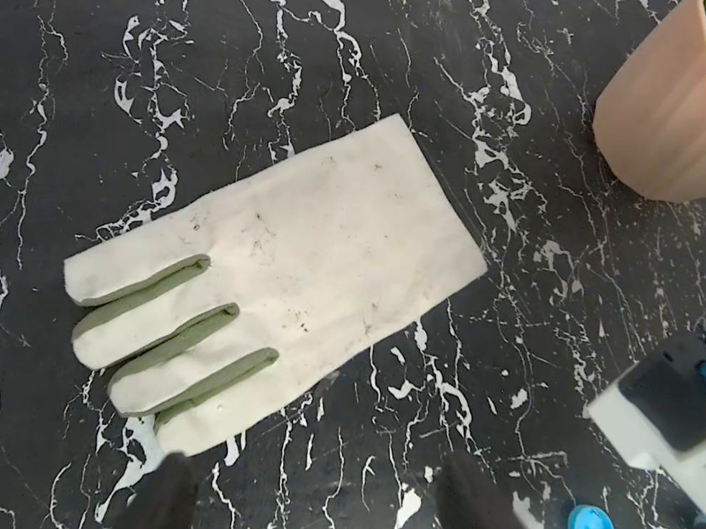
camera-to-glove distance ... 0.304 m
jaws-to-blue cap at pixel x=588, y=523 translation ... Right by 0.166 m; down by 0.212 m; forward by 0.121 m
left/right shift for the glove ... Left by 0.052 m
